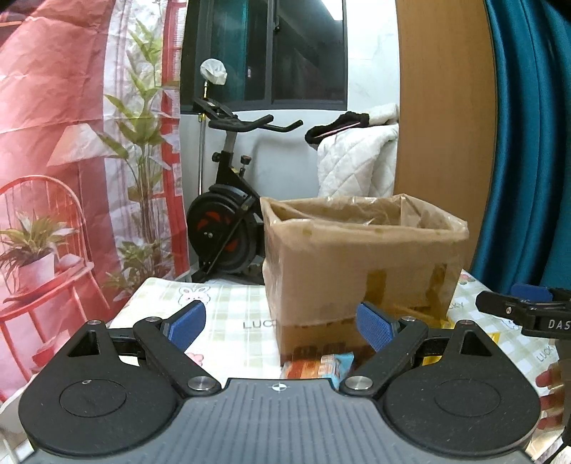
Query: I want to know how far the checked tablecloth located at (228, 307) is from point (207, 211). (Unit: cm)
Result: Roughly 94.5 cm.
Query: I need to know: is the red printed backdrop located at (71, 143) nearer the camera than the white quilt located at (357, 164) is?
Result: Yes.
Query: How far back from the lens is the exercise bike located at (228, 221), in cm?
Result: Roughly 132.7 cm.
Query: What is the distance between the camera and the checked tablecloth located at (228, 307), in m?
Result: Roughly 0.504 m.
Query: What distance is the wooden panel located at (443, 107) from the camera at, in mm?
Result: Roughly 574 mm.
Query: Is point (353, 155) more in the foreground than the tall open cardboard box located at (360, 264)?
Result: No.
